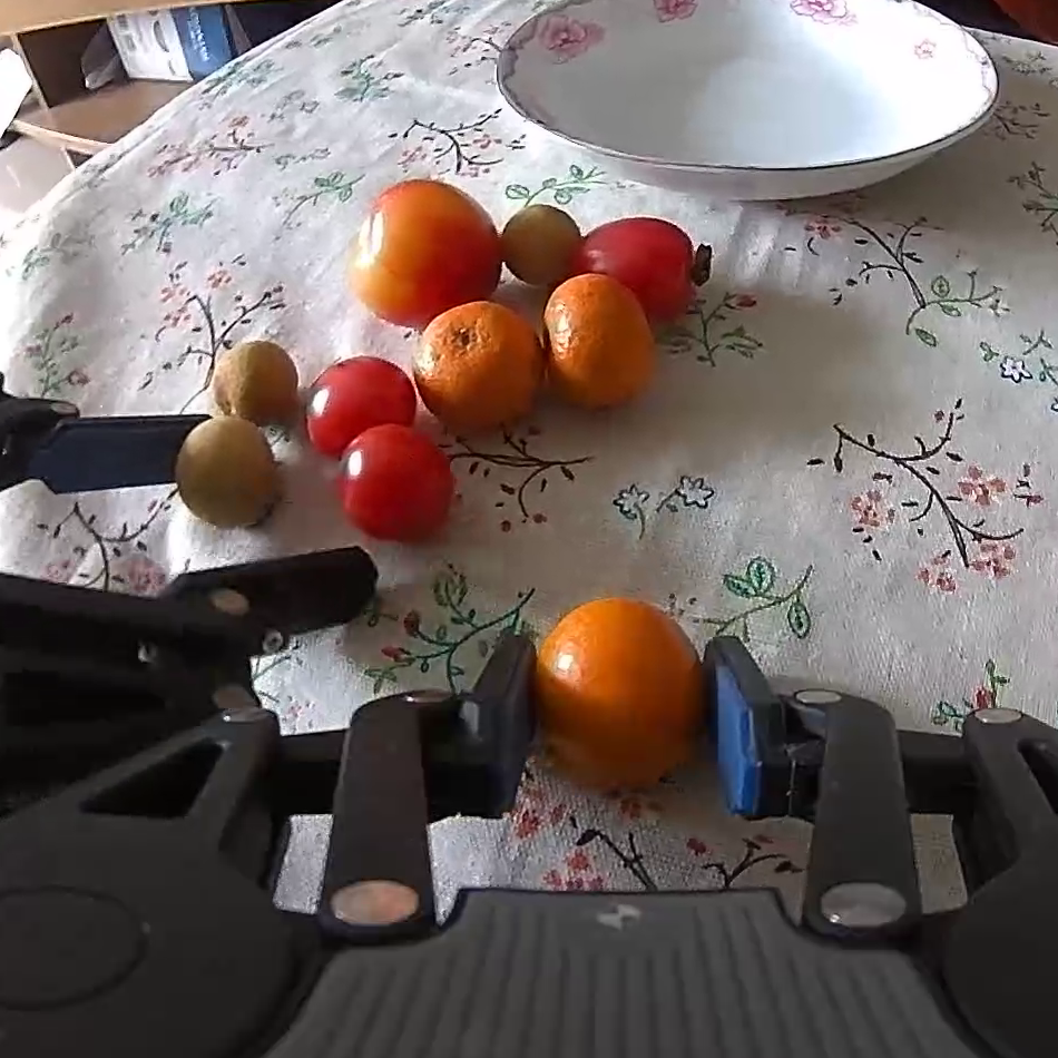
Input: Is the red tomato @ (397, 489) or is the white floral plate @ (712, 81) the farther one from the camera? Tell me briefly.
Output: Looks like the white floral plate.
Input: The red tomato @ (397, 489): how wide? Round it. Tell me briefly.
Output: Around 3 centimetres across.
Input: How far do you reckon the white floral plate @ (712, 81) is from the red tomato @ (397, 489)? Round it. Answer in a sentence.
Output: It comes to 23 centimetres.
